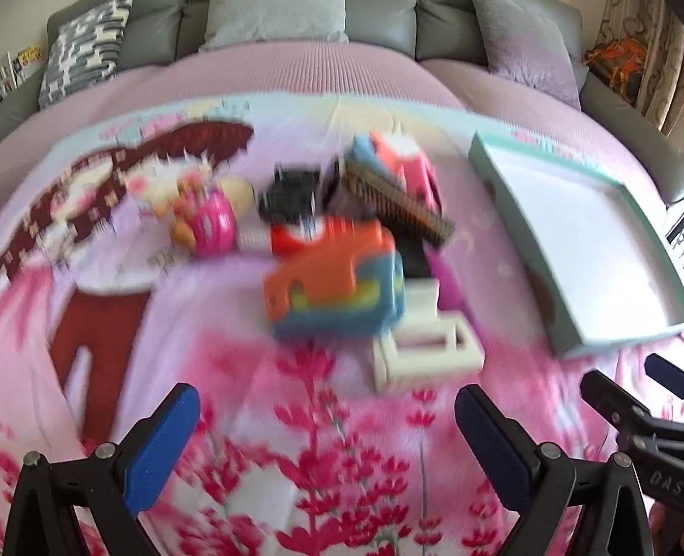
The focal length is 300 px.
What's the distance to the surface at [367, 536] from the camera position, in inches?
3.9in or so.
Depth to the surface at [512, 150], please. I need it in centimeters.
27.9cm.
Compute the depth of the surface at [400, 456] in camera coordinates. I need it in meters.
That's 0.126m.
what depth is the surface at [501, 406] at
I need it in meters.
It's about 0.144m away.
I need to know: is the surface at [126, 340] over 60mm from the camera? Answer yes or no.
yes
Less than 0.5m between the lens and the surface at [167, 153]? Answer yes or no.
yes
